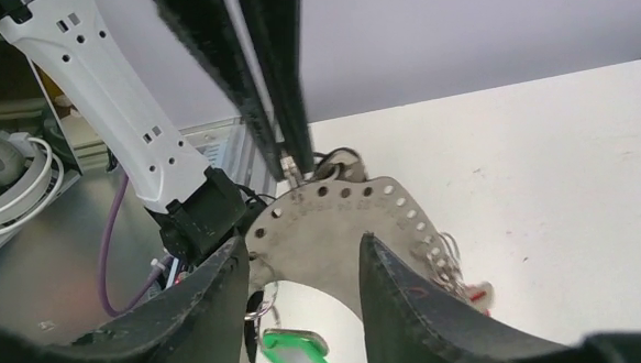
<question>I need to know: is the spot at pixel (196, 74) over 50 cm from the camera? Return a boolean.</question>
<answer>True</answer>
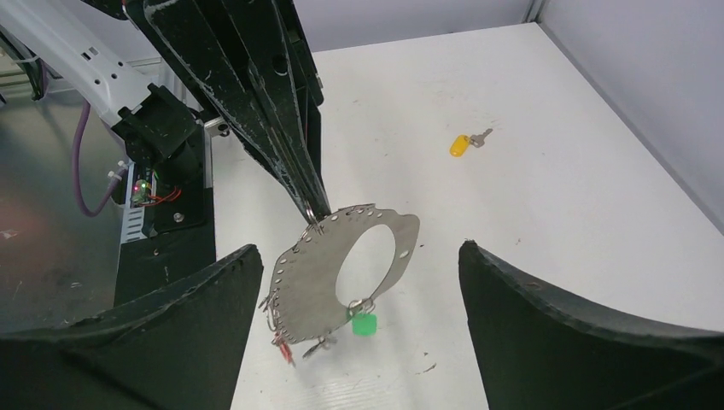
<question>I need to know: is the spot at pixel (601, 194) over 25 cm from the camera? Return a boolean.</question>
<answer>True</answer>
